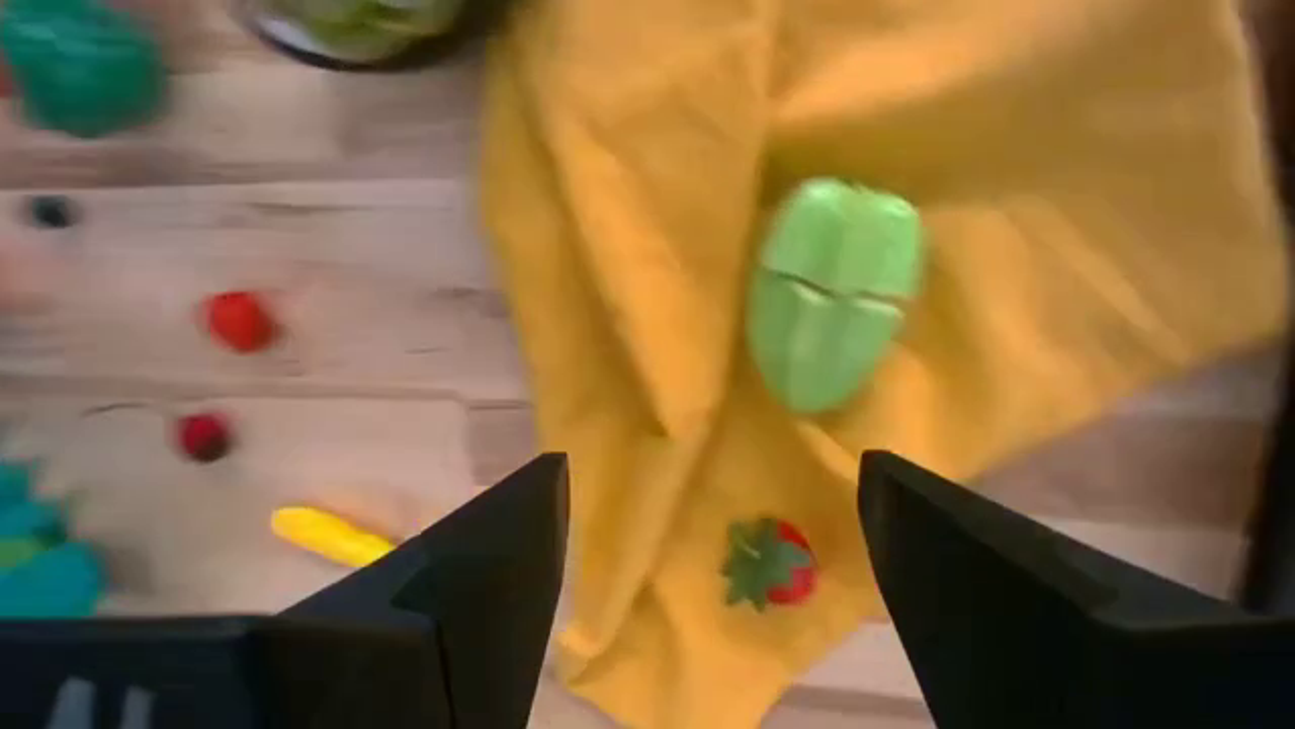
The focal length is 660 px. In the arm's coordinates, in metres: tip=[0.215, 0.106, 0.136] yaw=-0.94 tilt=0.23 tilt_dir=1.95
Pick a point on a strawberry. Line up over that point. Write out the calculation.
Strawberry: pixel (769, 563)
Going straight down, the gripper lands at: (770, 312)
Offset right in the image ≈ 0.006 m
Offset up in the image ≈ -0.097 m
Image right, in the arm's axes = (cos(yaw), sin(yaw)) = (cos(-0.94), sin(-0.94)) = (0.590, -0.808)
Image up, in the arm's axes = (-sin(yaw), cos(yaw)) = (0.808, 0.590)
Move = offset right · image right + offset up · image up = 0.006 · (0.590, -0.808) + (-0.097) · (0.808, 0.590) = (-0.075, -0.062) m
Target = tip + move = (0.215, 0.106) + (-0.075, -0.062) = (0.140, 0.044) m
Distance to move = √((-0.075)² + (-0.062)²) = 0.097 m
Lined up before the move (within 0.02 m)? 0.097 ≥ 0.02, so no
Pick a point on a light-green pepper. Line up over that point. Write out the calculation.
Light-green pepper: pixel (834, 264)
Going straight down, the gripper lands at: (770, 312)
Offset right in the image ≈ 0.020 m
Offset up in the image ≈ 0.017 m
Image right, in the arm's axes = (cos(yaw), sin(yaw)) = (cos(-0.94), sin(-0.94)) = (0.590, -0.808)
Image up, in the arm's axes = (-sin(yaw), cos(yaw)) = (0.808, 0.590)
Move = offset right · image right + offset up · image up = 0.020 · (0.590, -0.808) + 0.017 · (0.808, 0.590) = (0.026, -0.006) m
Target = tip + move = (0.215, 0.106) + (0.026, -0.006) = (0.241, 0.100) m
Distance to move = √(0.026² + (-0.006)²) = 0.027 m
Lined up before the move (within 0.02 m)? 0.027 ≥ 0.02, so no
